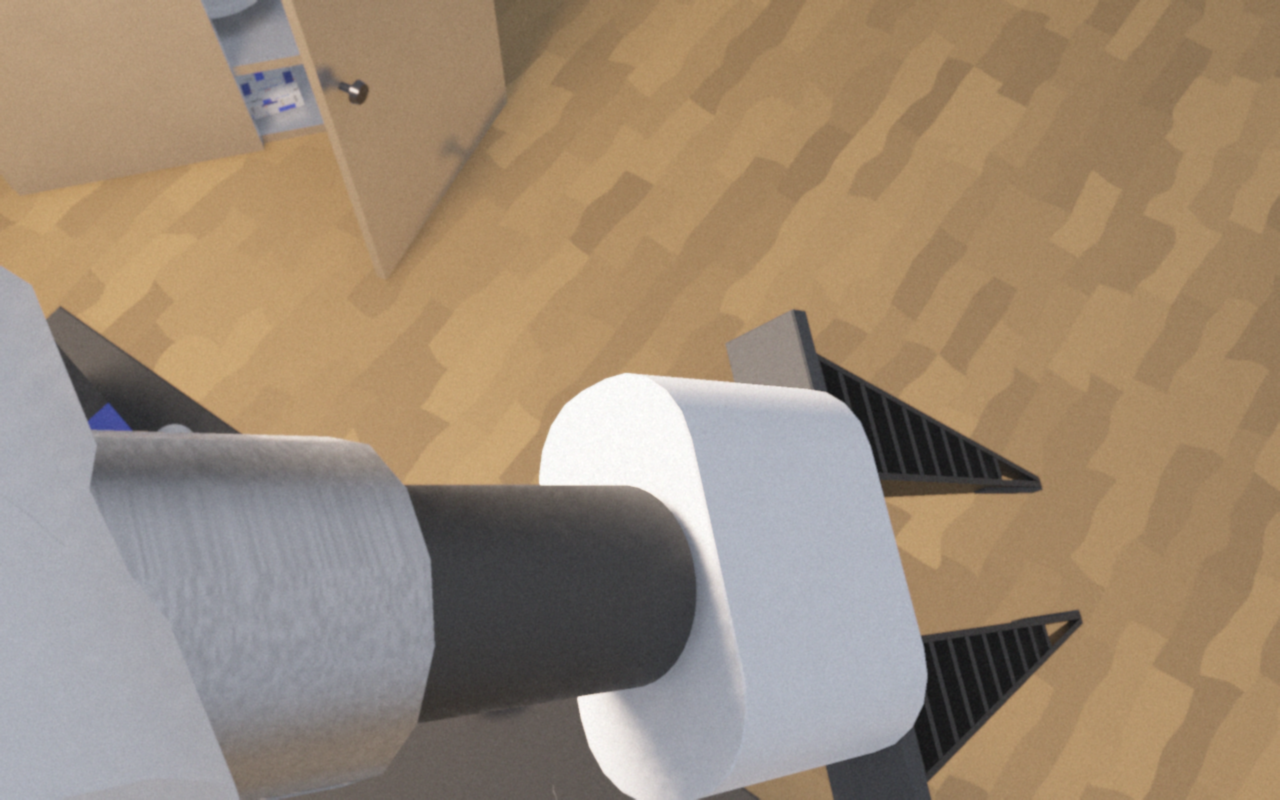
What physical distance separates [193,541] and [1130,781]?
1417mm

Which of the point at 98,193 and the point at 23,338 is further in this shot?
the point at 98,193

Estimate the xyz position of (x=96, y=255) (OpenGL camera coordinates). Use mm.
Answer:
(-744, 198, -1677)

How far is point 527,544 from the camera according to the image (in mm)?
209

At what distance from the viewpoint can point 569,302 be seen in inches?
64.88

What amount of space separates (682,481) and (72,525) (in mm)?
122

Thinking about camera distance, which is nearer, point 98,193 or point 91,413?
point 91,413

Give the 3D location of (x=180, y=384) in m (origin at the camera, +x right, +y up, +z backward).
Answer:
(-0.596, 0.020, -1.589)

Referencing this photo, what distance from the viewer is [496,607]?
0.200 metres

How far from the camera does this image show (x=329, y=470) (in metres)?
0.184

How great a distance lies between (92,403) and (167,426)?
0.218ft

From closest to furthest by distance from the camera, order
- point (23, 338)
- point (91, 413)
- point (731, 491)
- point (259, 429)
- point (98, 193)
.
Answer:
point (23, 338) → point (731, 491) → point (91, 413) → point (259, 429) → point (98, 193)

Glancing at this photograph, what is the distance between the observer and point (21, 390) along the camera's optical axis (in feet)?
0.506

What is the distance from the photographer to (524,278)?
5.461ft

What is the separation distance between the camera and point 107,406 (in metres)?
0.691

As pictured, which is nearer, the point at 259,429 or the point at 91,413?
the point at 91,413

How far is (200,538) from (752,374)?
174 millimetres

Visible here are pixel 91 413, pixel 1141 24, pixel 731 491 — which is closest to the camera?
pixel 731 491

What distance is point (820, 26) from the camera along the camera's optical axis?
1869 mm

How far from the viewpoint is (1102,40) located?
1.860 metres

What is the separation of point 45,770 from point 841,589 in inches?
6.67

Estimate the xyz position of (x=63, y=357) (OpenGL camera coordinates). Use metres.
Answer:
(-0.300, 0.022, -0.638)
